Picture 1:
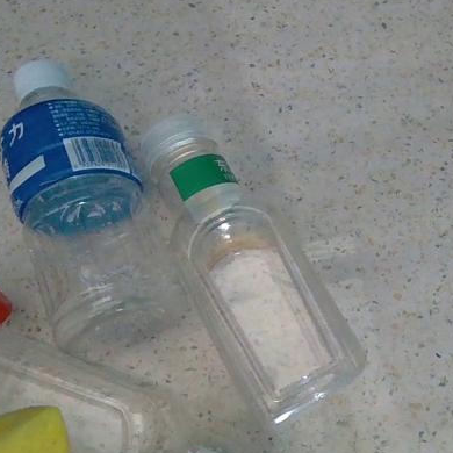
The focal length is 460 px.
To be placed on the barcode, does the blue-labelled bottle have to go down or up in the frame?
Up.

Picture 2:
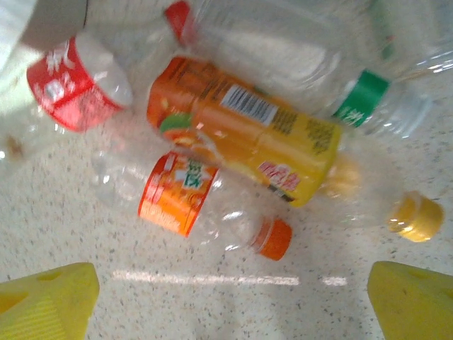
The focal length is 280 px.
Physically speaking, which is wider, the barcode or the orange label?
The orange label.

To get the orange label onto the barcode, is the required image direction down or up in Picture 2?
Up.

